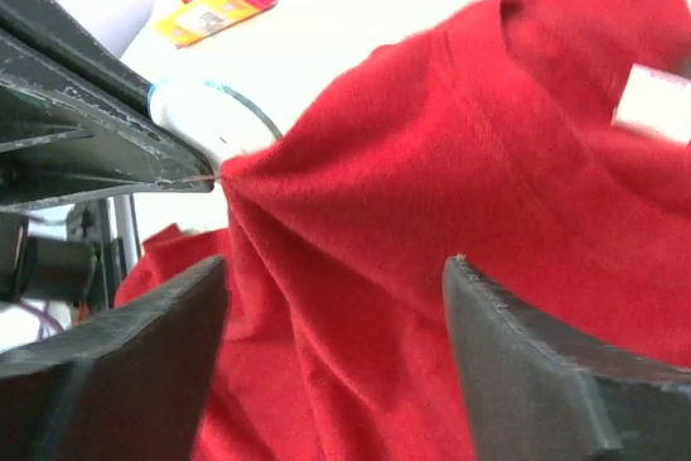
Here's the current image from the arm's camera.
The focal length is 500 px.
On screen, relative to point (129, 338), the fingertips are higher.
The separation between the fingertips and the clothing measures 6.2 inches.
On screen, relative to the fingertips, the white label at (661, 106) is higher.
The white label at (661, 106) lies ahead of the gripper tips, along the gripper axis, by 3.4 inches.
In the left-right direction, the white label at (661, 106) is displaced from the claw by 5.4 inches to the right.
